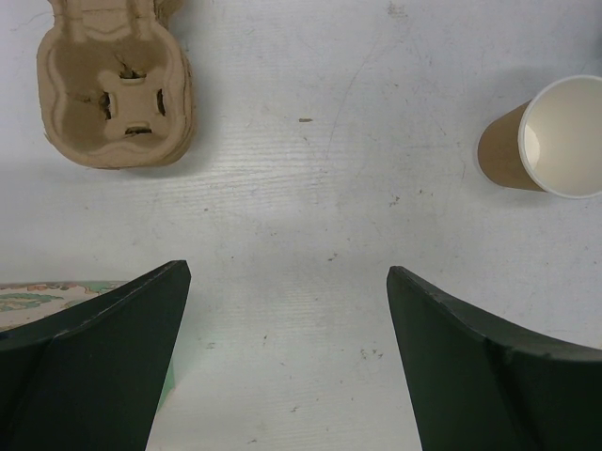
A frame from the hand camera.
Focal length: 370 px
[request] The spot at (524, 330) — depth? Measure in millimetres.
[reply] Around 82 mm.
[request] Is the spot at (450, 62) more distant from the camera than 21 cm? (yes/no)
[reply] Yes
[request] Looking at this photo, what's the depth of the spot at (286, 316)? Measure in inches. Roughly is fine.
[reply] The spot at (286, 316) sits about 14 in away.
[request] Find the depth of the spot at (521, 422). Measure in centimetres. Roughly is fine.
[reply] The spot at (521, 422) sits about 6 cm away.
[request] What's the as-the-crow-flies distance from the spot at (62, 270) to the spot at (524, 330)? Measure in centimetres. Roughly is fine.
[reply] 38 cm
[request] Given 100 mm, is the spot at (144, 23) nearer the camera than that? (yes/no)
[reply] No
